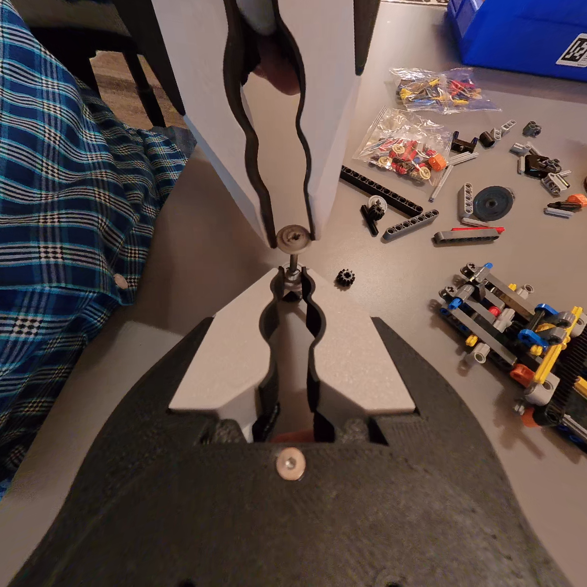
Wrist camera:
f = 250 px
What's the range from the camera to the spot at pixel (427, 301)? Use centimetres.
roughly 19 centimetres

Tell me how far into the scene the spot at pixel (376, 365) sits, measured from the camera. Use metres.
roughly 0.08 metres

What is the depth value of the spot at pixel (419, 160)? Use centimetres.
roughly 24 centimetres

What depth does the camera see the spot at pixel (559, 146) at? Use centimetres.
roughly 28 centimetres

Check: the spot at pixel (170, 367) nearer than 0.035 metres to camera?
no

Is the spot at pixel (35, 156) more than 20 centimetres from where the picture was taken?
no

